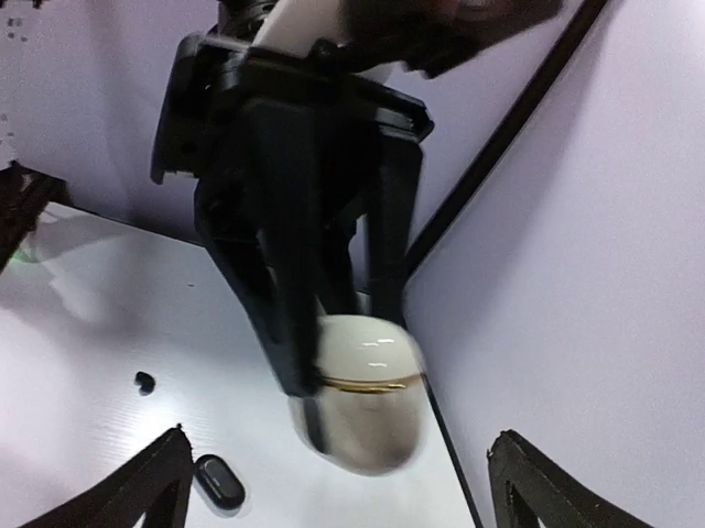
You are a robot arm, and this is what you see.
At what distance from the camera does the surface at (610,272) appear? (Unit: centimetres) No need to be exact. Format: JSON
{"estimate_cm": 43}
If I'm looking through this camera, how far away is the surface at (247,398)? (Unit: centimetres) No need to be exact. Format: JSON
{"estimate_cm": 45}
If I drew a straight line from the surface at (610,272) to the surface at (369,465), how long would it be? (Unit: centimetres) No need to be exact. Format: JSON
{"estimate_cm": 51}
How far into the scene is the surface at (369,465), counting from the camera? (Unit: centimetres) No need to be exact. Format: JSON
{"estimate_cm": 9}
How far away does the surface at (435,378) sit from the point where this was shot? (Unit: centimetres) No need to be exact. Format: JSON
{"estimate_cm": 68}
Would you say the surface at (448,271) sits under 140cm away from the camera? Format: JSON
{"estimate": true}
